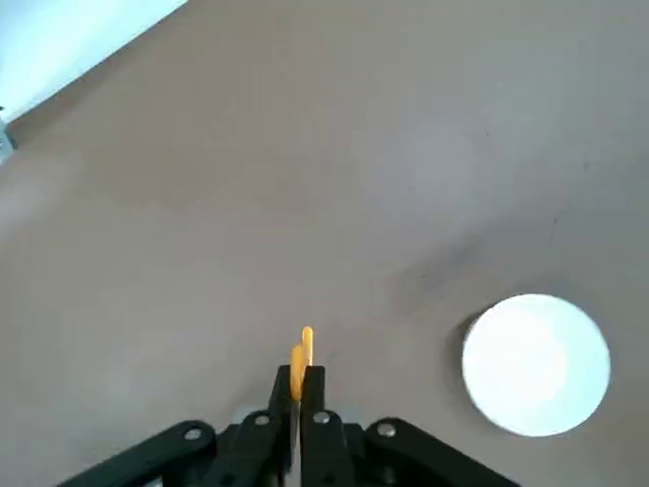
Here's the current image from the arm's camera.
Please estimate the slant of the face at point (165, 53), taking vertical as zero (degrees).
90°
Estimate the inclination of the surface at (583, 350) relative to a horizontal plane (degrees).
56°
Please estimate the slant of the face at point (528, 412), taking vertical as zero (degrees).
30°
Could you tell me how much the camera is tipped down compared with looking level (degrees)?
84°
